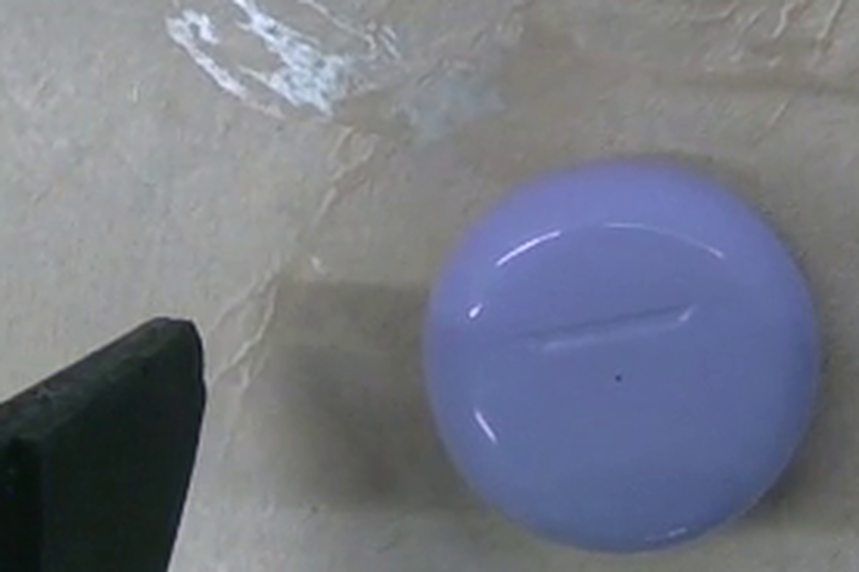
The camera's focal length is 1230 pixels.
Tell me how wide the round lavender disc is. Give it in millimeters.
48 millimeters or so.
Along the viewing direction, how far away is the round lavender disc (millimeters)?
About 145 millimeters from the camera.
